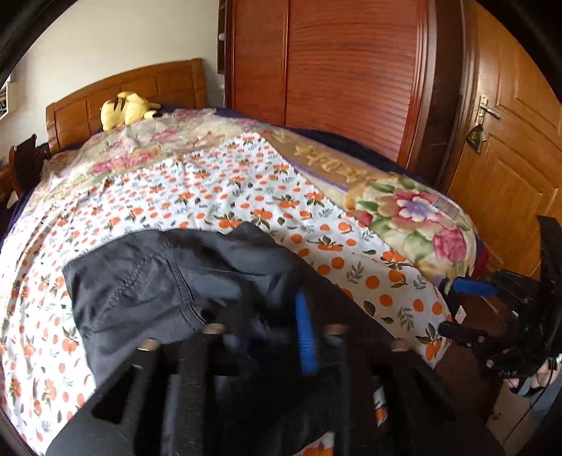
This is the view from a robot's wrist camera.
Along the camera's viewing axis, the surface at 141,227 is 41 centimeters out.
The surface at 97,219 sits 43 centimeters from the camera.
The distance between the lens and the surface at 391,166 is 56 centimeters.
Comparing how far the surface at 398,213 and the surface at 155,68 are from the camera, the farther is the surface at 155,68.
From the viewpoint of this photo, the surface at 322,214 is 44 centimeters away.
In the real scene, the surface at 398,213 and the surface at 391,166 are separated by 24 centimeters, point to point.
